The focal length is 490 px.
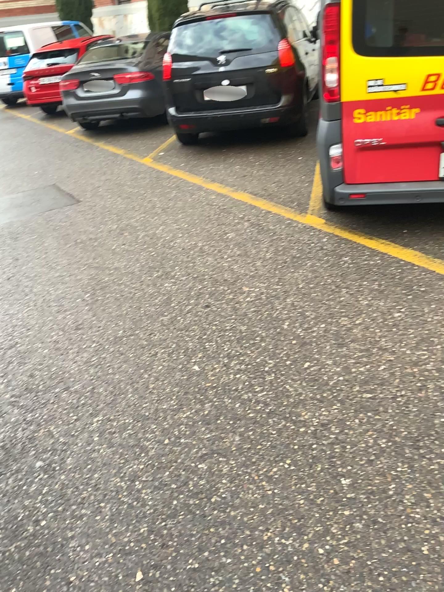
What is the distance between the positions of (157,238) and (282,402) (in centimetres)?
221

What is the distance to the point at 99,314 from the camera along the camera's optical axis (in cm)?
304

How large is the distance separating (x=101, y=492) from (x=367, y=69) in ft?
9.08

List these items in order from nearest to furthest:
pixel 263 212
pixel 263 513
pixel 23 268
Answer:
pixel 263 513
pixel 23 268
pixel 263 212

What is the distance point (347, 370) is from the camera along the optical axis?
2.30m

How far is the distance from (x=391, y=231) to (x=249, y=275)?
3.81ft

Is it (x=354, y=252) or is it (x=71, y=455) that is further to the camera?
(x=354, y=252)

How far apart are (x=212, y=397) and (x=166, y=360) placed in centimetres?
40

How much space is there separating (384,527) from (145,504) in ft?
2.72

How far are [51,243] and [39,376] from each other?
6.20 ft

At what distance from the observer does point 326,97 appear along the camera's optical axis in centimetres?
311

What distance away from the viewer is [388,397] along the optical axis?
6.93 ft

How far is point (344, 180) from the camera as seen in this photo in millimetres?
3330

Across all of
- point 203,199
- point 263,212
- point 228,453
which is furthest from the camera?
point 203,199

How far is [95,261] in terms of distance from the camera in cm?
374

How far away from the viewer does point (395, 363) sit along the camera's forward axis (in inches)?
91.1

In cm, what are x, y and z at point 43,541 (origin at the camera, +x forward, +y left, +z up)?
(171, 62, -88)

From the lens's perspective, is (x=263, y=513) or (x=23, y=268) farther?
(x=23, y=268)

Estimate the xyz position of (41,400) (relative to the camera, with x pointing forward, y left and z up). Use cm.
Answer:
(237, 87, -53)

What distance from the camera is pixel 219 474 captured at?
187 centimetres

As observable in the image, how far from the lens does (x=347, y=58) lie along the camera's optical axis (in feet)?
9.91

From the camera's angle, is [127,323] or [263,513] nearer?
[263,513]

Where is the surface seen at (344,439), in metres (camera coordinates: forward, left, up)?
(1.94, -0.49, -0.59)
